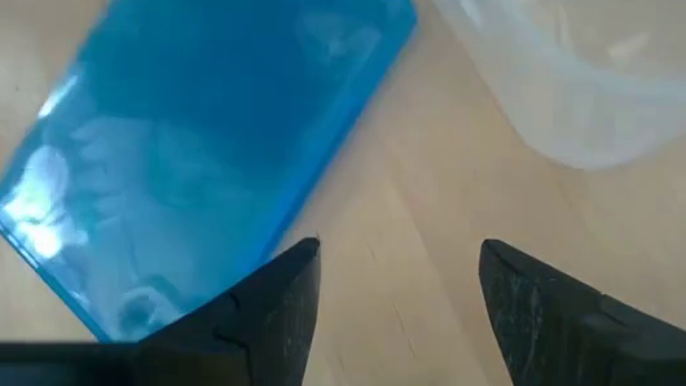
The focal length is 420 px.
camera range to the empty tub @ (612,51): 5.1 in
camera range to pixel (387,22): 6.1 in
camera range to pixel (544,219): 5.1 in
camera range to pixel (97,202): 7.4 in
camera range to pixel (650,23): 5.0 in
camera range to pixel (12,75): 9.4 in
